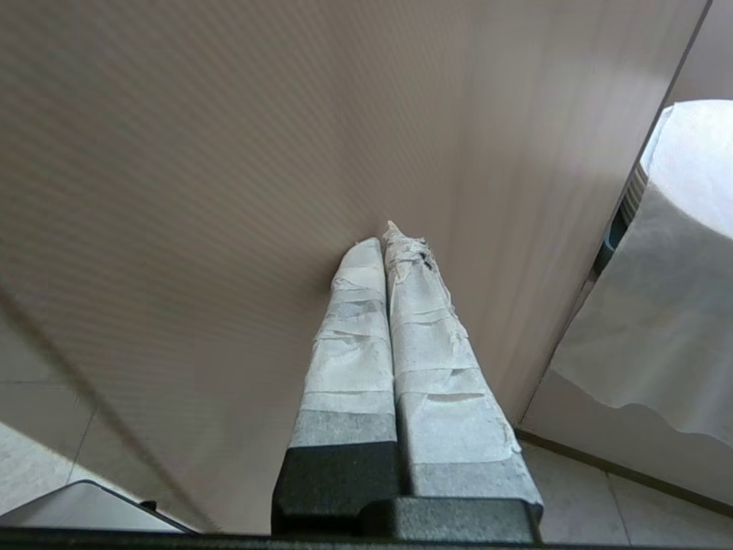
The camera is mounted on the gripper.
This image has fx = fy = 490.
> Estimate the camera's range to point (697,459). Report lengths in meters.
0.68 m
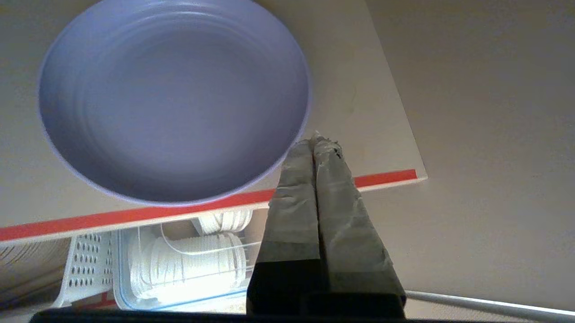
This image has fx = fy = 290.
> Estimate the camera's range to the white perforated basket at (88,264). Report lengths in meters.
0.42 m
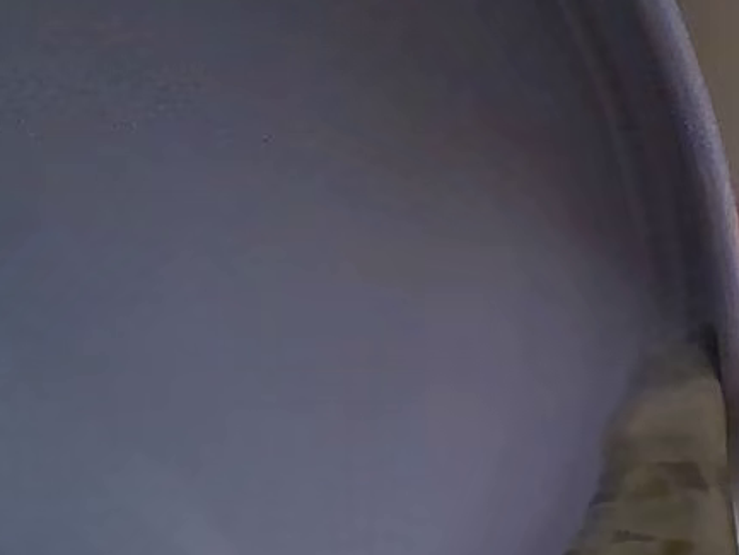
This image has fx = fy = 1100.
> Estimate the camera's range to the dish at (149,304). Report lengths in meters.
0.19 m
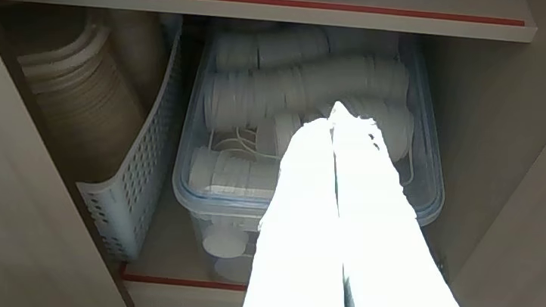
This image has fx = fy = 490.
> Estimate the camera's range to point (0,131). Report lengths in meters.
0.39 m
